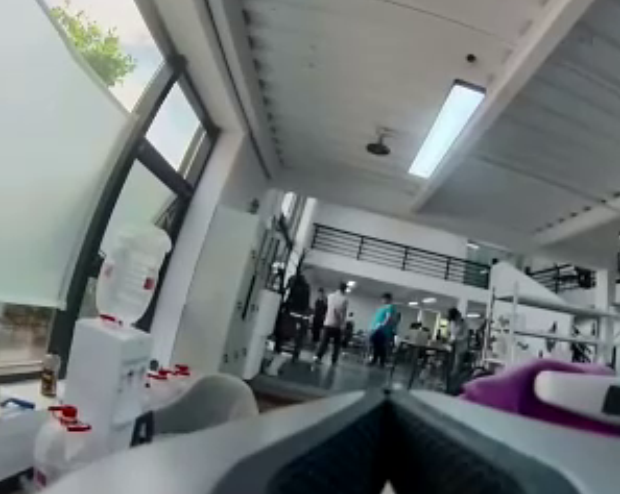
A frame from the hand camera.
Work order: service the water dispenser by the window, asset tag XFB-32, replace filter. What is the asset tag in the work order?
XFB-32
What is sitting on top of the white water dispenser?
A large clear water bottle
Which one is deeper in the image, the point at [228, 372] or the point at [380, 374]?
the point at [380, 374]
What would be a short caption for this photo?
People in a bright two-level workspace
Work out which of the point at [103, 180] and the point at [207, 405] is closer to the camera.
the point at [207, 405]
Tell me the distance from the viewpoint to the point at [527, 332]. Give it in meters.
3.11 meters
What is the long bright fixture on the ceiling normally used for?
Lighting the room
